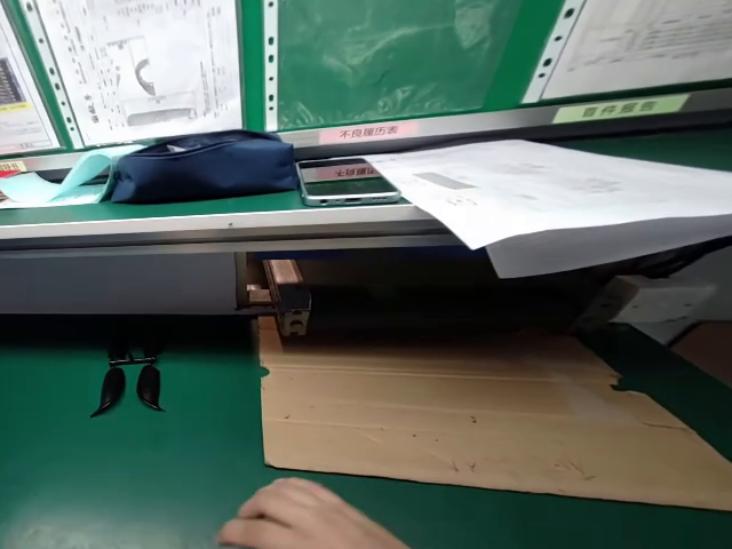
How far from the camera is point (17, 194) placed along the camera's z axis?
1.072 feet

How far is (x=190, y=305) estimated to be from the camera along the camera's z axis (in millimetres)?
701

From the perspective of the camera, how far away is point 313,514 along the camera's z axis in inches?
11.46

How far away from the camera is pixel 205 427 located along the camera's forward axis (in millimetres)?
486

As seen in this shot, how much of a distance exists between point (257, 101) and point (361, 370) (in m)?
0.539

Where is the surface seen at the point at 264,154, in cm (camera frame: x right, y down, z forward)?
(-8.4, -15.0, 34.1)

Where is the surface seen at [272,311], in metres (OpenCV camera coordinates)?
(-0.173, 0.104, 0.762)

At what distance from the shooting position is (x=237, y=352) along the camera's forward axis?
2.100 ft

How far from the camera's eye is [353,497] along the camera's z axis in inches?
19.13

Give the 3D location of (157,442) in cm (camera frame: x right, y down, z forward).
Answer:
(-26.7, 32.1, 45.0)

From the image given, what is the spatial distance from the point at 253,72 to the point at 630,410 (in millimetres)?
761

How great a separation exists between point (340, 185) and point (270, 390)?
16.23 inches

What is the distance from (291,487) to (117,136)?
0.543m

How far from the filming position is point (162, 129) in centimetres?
40.0

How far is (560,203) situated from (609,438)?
1.533 ft

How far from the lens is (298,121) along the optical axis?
0.452 meters

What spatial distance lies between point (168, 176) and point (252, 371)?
1.472 ft

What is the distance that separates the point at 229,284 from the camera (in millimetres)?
704
